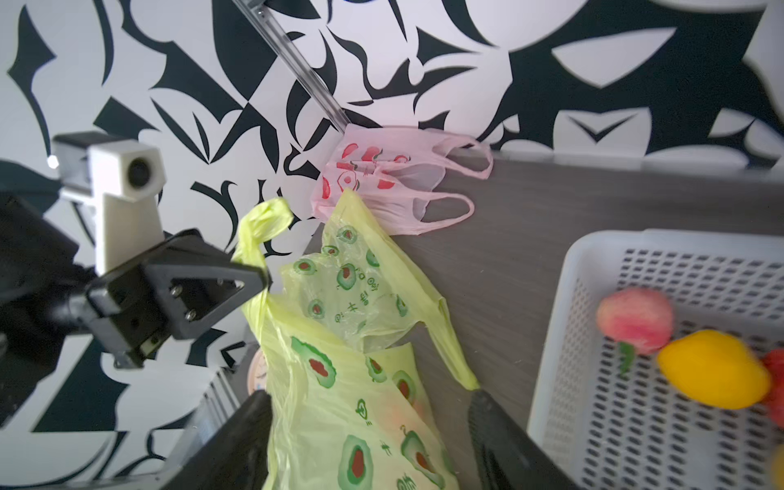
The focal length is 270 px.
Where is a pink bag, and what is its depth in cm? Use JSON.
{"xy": [390, 164], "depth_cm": 64.9}
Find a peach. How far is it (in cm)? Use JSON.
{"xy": [635, 315], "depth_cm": 28.6}
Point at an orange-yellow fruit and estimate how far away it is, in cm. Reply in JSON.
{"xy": [695, 373], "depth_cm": 25.2}
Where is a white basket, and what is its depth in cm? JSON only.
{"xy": [624, 434], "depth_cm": 30.2}
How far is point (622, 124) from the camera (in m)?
0.387
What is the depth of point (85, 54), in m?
0.449
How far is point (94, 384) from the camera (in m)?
0.570
